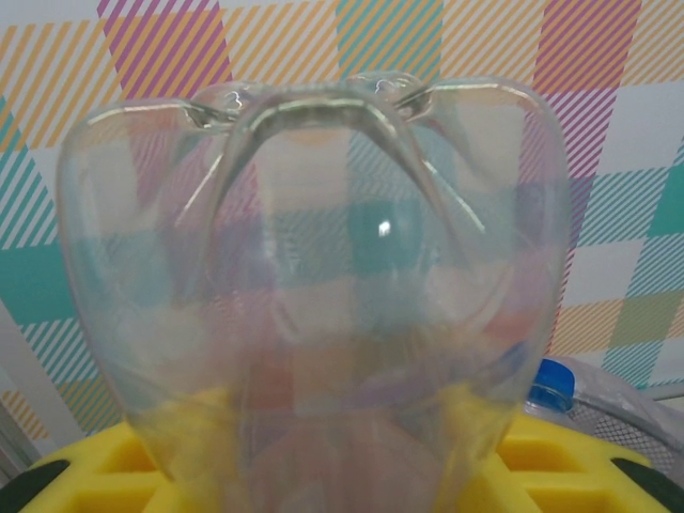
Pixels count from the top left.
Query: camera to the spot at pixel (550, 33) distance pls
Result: 35.6 centimeters.
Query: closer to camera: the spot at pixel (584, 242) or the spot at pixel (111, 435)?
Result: The spot at pixel (111, 435).
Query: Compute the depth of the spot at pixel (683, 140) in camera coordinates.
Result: 42.7 centimeters.
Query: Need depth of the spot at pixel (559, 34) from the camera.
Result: 35.7 centimeters.
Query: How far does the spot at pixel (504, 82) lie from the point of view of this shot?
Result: 37.1 centimeters.
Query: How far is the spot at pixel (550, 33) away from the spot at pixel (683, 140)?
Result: 20.0 centimeters.
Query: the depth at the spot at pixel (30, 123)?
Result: 33.4 centimeters.
